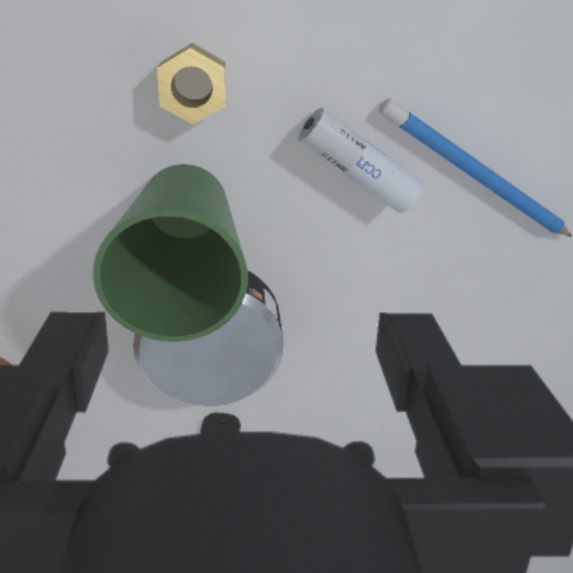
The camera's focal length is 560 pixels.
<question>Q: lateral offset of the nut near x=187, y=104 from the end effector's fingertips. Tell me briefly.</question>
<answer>2.8 centimeters left, more or less.</answer>
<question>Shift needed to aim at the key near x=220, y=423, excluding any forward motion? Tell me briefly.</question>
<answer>Adjust 1.8 centimeters left and 19.3 centimeters down.</answer>
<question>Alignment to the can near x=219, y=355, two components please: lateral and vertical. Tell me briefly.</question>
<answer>The move is 1.5 centimeters left and 11.1 centimeters down.</answer>
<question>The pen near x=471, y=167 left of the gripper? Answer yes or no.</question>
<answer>No.</answer>
